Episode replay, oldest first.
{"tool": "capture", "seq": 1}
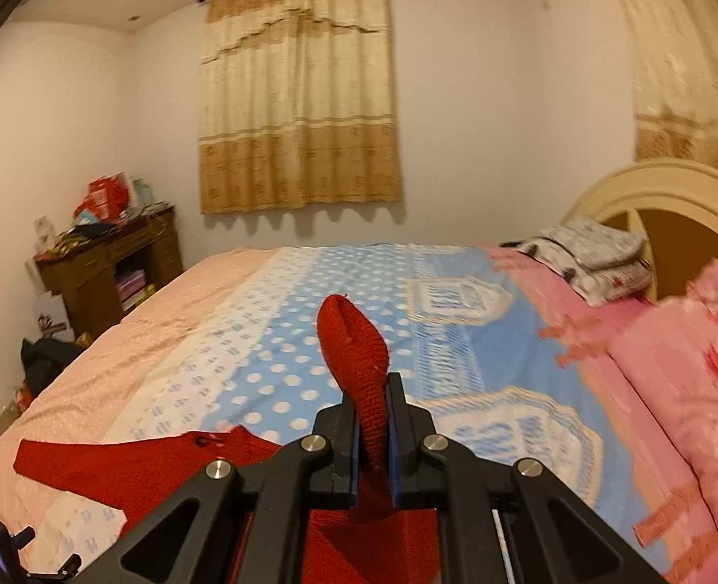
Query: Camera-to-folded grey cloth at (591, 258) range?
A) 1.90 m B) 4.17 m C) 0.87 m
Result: C) 0.87 m
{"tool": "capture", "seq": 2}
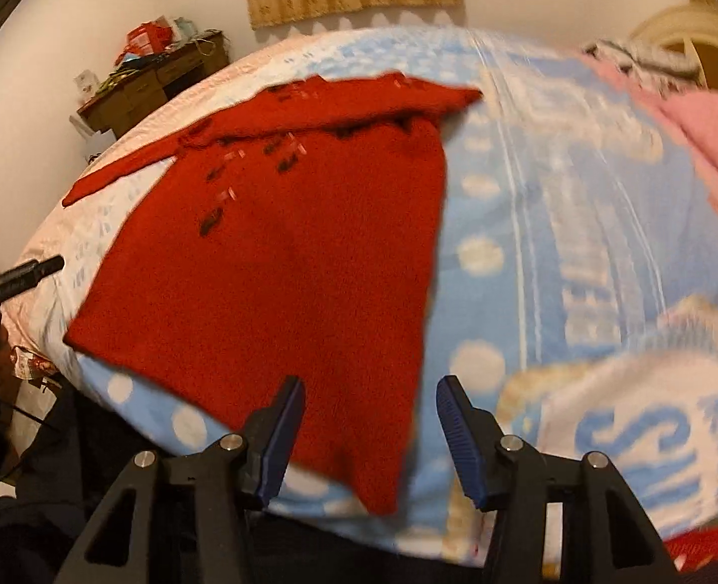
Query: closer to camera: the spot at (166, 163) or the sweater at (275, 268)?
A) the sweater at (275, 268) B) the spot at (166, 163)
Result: A) the sweater at (275, 268)
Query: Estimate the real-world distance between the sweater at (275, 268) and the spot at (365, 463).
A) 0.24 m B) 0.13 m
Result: B) 0.13 m
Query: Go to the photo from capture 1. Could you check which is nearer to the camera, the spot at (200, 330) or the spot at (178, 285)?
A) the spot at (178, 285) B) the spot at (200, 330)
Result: B) the spot at (200, 330)
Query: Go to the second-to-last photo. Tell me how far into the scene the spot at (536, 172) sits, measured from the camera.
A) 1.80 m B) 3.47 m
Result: A) 1.80 m
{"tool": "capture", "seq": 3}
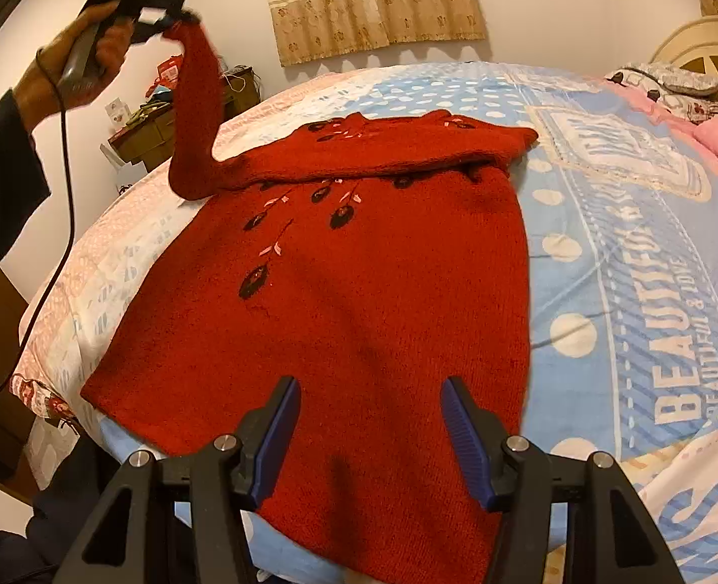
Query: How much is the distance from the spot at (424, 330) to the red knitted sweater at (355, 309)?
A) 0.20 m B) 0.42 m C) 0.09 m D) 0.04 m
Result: D) 0.04 m
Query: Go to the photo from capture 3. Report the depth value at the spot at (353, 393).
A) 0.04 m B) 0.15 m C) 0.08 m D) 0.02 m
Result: B) 0.15 m
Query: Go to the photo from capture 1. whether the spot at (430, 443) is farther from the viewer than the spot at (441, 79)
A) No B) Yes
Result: A) No
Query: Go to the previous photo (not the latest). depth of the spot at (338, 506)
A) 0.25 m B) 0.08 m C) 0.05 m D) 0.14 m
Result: D) 0.14 m
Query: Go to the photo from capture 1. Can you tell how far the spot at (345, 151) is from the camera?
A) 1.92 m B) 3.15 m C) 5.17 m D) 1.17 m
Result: A) 1.92 m
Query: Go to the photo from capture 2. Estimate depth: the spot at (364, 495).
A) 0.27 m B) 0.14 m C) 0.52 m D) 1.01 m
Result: B) 0.14 m
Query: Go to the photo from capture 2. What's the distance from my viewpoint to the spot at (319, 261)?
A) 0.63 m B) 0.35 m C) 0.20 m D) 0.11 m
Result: C) 0.20 m
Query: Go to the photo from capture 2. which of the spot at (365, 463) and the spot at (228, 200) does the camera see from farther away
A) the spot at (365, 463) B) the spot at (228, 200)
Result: B) the spot at (228, 200)
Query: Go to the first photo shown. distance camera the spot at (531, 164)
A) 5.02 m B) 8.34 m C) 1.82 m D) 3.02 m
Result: C) 1.82 m
